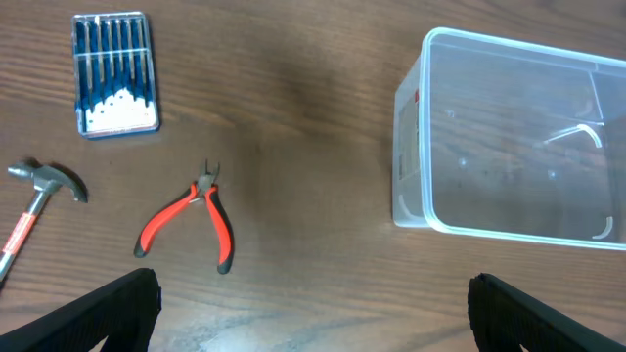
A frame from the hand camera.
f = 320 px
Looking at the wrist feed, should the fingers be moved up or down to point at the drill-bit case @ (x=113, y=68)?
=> up
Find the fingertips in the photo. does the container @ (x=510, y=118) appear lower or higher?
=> higher
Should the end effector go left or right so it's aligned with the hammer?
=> left
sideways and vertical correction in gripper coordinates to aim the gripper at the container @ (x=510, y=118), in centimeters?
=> right by 23.9, then down by 3.5
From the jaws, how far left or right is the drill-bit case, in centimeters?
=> left by 20.7
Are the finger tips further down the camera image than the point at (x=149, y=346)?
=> no
